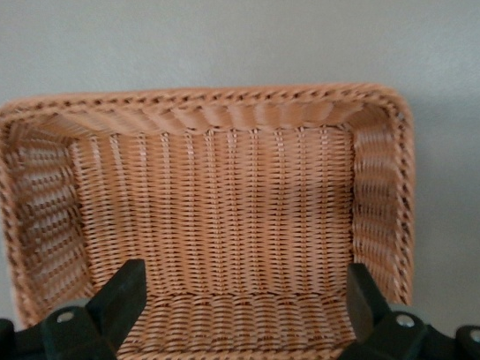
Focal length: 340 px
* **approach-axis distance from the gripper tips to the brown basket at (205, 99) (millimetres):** 116
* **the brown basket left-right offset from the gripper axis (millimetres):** left 40
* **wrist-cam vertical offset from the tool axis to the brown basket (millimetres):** up 94
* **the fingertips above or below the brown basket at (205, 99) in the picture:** below
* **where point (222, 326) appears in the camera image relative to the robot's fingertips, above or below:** below
